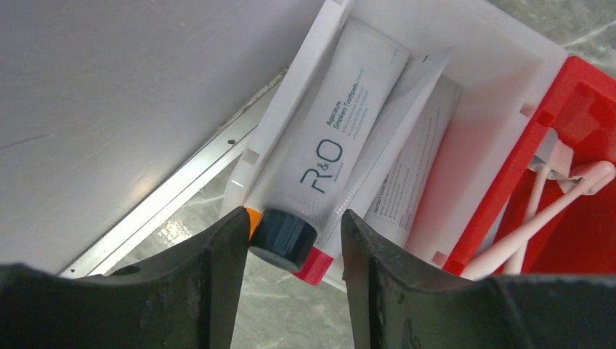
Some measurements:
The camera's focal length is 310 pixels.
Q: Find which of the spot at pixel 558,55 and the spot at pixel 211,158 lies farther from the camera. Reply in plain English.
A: Farther: the spot at pixel 211,158
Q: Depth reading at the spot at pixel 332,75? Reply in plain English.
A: 17.4 cm from the camera.
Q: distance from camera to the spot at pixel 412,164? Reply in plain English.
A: Looks like 19.3 cm.
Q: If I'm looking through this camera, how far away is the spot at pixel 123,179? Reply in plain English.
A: About 17.4 cm.
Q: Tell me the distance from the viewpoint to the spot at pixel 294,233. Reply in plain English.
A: The depth is 13.8 cm.
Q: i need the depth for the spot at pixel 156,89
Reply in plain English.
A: The camera is 12.1 cm from the spot at pixel 156,89.
